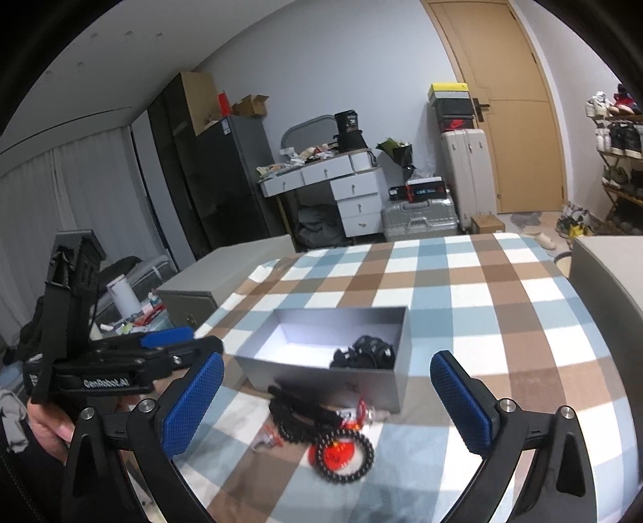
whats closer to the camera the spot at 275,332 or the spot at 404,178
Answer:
the spot at 275,332
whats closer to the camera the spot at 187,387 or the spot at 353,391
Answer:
the spot at 187,387
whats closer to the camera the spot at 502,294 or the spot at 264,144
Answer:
the spot at 502,294
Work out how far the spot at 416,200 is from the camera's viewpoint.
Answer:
136.9 centimetres
